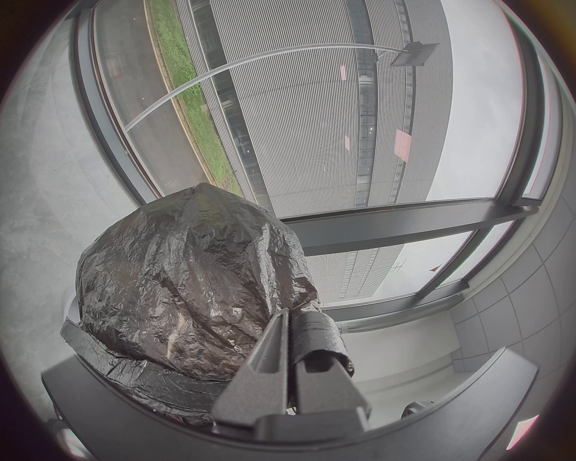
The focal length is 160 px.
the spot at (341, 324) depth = 1783 millimeters
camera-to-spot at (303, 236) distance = 597 millimeters
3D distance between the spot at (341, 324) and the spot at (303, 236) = 1796 millimeters
